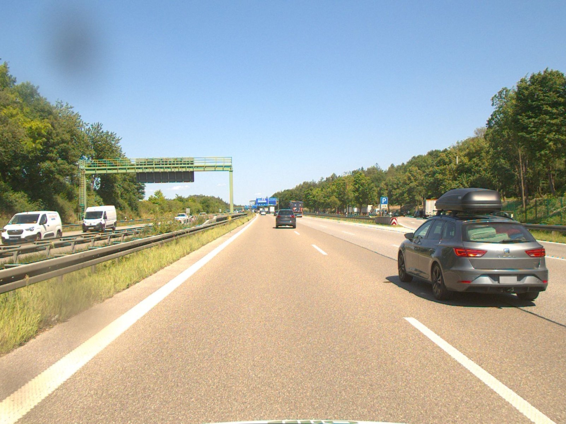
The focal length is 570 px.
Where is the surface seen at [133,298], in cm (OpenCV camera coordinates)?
(-273, 151, 1041)

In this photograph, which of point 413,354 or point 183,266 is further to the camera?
point 183,266

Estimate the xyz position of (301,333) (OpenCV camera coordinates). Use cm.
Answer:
(25, 153, 760)

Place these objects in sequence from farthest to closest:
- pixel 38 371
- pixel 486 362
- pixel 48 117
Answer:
pixel 48 117
pixel 486 362
pixel 38 371

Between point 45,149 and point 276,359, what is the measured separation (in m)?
76.3

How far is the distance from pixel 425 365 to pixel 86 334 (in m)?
4.29

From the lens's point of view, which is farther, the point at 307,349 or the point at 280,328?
the point at 280,328

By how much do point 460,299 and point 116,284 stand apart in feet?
20.4

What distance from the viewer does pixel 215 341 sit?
277 inches

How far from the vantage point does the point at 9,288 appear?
755 centimetres

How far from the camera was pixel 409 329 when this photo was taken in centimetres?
780

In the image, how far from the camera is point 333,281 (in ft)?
43.5

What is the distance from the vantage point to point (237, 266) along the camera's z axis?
660 inches

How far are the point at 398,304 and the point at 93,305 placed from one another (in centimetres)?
508

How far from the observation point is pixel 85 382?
5336 mm

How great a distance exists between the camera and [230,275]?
1430 cm

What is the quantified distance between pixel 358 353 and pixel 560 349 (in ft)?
7.85

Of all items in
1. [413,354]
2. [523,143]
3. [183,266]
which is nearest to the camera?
[413,354]

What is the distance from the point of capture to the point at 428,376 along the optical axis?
216 inches

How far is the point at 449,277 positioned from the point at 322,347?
386 cm

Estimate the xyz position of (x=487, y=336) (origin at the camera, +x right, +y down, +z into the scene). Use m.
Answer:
(2.62, 1.53, 7.32)

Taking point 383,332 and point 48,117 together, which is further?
point 48,117

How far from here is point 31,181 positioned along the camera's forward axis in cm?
6868
